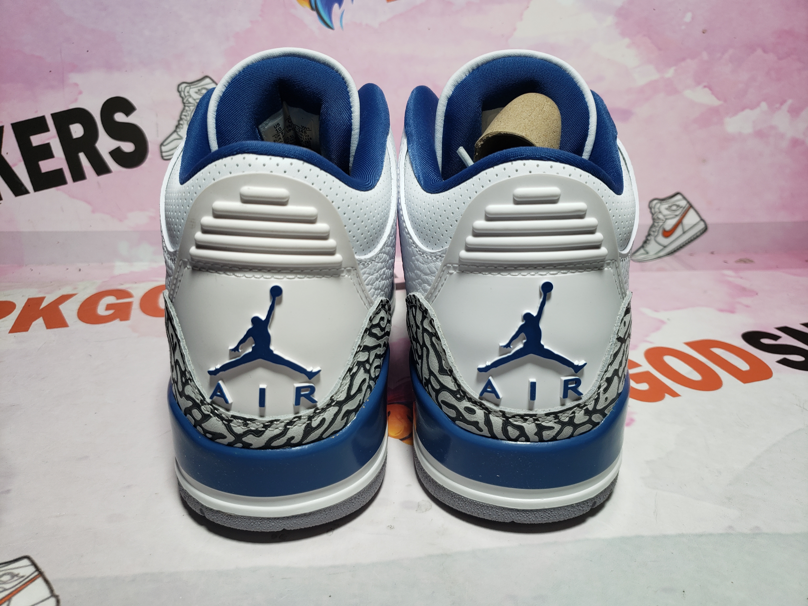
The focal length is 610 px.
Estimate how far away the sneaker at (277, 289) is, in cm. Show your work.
Opposite edges: (277, 48), (277, 529)
Physical size across the view ~ 25.9 cm
Apparent size = 529 - 48 = 481 px
Depth = focal length * physical size / apparent size = 610 * 25.9 / 481 = 32.8 cm
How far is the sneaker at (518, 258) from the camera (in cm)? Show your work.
Opposite edges: (518, 48), (518, 523)
Physical size across the view ~ 25.8 cm
Apparent size = 523 - 48 = 475 px
Depth = focal length * physical size / apparent size = 610 * 25.8 / 475 = 33.1 cm
